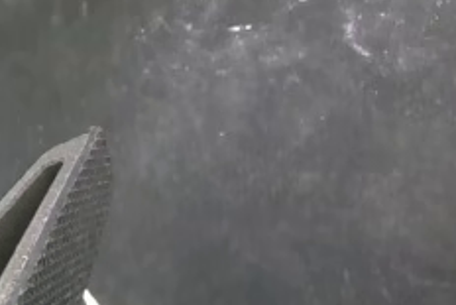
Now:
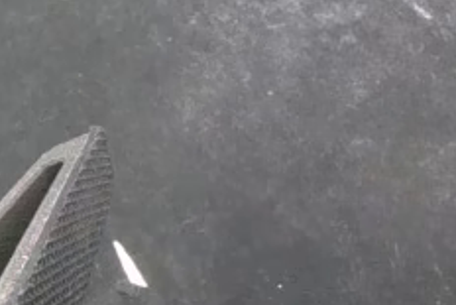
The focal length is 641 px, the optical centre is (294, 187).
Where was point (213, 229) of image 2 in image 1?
[172, 267]
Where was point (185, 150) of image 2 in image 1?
[143, 194]
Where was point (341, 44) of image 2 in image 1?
[286, 84]
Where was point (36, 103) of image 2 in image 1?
out of view
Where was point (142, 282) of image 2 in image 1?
out of view
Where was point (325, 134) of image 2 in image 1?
[274, 172]
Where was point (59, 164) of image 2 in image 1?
on the gripper
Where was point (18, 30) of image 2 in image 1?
out of view
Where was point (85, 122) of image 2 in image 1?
hidden
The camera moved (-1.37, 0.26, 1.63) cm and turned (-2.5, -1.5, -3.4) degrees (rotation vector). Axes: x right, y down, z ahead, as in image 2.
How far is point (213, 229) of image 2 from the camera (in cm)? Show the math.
Same point in image 1: (172, 267)
Lens distortion: small
Without the rotation = (172, 267) rotated by (2.5, 1.5, 3.4) degrees = (186, 232)
Disparity in x = 186 - 213 = -27 px
Pixels from centre = 186 - 294 = -108 px
Depth = (focal length * move right - pixels from centre * move ahead) / disparity = (641 * (-1.37) - (-108) * 1.63) / (-27) = (-878.17 - (-176.04)) / (-27) = -702.13 / (-27) = 26.0 cm
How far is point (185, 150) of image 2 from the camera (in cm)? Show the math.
Same point in image 1: (143, 194)
Lens distortion: small
Without the rotation = (143, 194) rotated by (2.5, 1.5, 3.4) degrees = (161, 158)
Disparity in x = 161 - 185 = -24 px
Pixels from centre = 161 - 294 = -133 px
Depth = (focal length * move right - pixels from centre * move ahead) / disparity = (641 * (-1.37) - (-133) * 1.63) / (-24) = (-878.17 - (-216.79)) / (-24) = -661.38 / (-24) = 27.6 cm
